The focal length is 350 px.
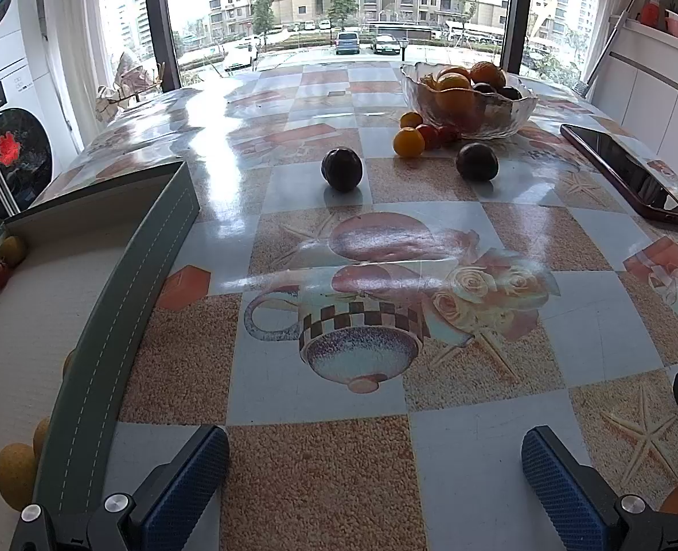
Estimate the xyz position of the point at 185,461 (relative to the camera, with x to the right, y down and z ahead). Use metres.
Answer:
(-0.044, 0.049, 0.081)

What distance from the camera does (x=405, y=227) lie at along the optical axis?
18.8 cm

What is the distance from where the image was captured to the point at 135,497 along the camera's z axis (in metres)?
0.06

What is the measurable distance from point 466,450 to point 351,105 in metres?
0.34

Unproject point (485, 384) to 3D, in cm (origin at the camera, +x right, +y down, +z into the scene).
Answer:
(5.4, 3.9, 11.9)

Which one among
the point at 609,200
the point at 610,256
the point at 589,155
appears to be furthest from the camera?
the point at 589,155

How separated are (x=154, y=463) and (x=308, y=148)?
240 millimetres

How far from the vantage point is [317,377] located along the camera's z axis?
127 millimetres

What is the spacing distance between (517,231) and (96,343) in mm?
212

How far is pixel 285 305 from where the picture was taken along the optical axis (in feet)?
0.50

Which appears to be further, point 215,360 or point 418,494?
point 215,360

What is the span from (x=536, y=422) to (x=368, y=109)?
32.3 cm

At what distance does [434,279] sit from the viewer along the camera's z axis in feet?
0.52

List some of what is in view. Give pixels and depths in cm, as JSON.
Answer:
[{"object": "bowl", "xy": [469, 101], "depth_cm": 24.2}, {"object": "plum", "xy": [341, 167], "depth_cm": 20.6}, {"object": "table", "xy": [337, 497], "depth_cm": 9.4}, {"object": "yellow fruit", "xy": [409, 142], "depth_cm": 24.1}]

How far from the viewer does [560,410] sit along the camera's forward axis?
0.351 feet

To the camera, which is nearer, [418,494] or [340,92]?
[418,494]

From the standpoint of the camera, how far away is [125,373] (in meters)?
0.13

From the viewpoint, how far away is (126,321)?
0.13 metres
